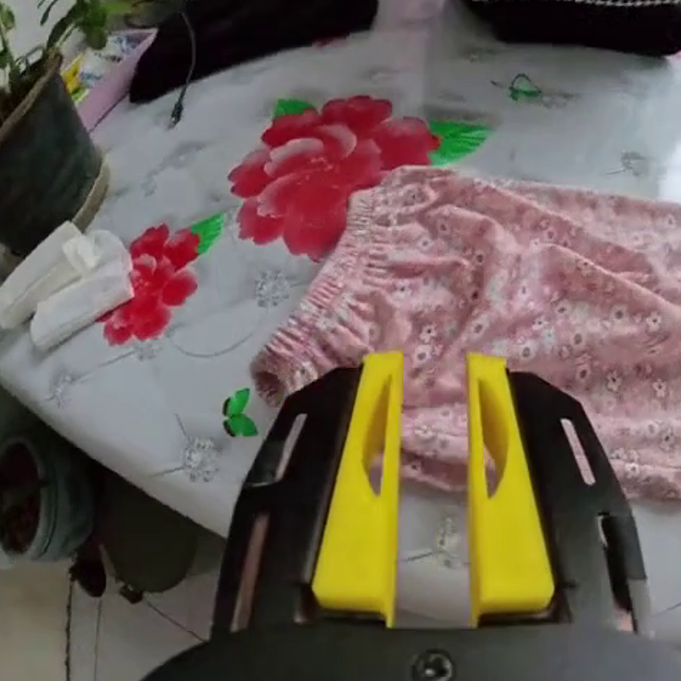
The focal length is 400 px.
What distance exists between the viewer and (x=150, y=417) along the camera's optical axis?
0.355m

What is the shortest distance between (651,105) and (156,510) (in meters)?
1.155

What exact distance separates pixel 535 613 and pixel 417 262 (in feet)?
0.949

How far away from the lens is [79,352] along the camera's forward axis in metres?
0.408

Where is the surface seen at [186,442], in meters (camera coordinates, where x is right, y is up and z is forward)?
(-0.135, -0.085, 0.335)

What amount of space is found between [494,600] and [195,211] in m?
0.472

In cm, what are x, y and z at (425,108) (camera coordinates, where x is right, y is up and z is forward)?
(8.5, 26.7, 41.1)

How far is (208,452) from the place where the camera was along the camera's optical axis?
0.326 metres

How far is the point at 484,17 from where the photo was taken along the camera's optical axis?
1.369 feet

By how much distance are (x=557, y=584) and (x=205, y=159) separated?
53.8 centimetres

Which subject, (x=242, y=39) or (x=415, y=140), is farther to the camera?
(x=242, y=39)

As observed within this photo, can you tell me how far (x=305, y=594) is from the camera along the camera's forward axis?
0.207 feet

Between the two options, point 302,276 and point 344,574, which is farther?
point 302,276

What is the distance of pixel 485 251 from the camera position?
0.308 metres

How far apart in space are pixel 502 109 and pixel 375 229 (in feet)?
0.734

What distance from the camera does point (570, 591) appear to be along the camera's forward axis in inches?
2.06

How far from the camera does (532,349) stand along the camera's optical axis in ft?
0.888

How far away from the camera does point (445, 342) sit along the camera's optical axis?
0.962 ft

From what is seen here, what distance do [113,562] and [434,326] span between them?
3.315ft

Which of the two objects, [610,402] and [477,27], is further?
[477,27]

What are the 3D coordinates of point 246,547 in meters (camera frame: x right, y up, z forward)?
(-0.020, -0.039, 0.072)

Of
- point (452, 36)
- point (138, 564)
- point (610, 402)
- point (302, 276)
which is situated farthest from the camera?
point (138, 564)

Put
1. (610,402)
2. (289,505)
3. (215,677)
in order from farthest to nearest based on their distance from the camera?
1. (610,402)
2. (289,505)
3. (215,677)
